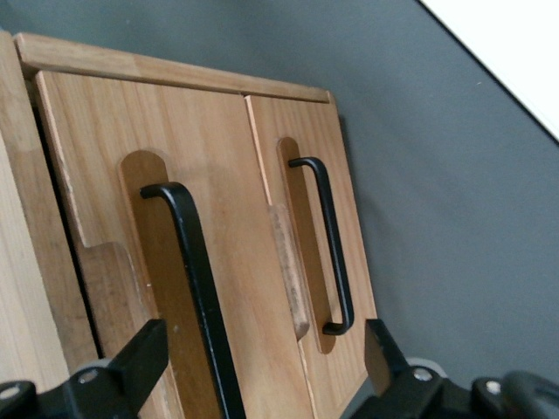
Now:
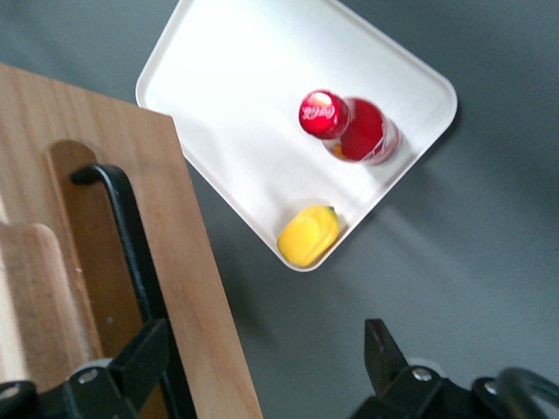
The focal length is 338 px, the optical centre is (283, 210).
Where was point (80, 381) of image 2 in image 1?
on the gripper
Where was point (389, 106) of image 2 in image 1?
out of view
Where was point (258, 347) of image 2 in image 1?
[528, 323]
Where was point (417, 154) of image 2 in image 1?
out of view
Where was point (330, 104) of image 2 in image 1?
out of view
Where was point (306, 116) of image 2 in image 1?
out of view
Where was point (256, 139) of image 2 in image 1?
out of view
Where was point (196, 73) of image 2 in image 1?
out of view
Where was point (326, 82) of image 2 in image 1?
out of view
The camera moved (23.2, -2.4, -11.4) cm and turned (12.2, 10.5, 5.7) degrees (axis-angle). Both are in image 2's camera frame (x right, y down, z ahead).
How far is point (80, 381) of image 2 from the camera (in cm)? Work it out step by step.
In image 1: it moves with the camera, so can't triangulate
Depth by eye ≈ 9.7 cm
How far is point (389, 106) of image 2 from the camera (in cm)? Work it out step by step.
In image 1: out of view, so can't triangulate
Depth by eye ≈ 36.8 cm
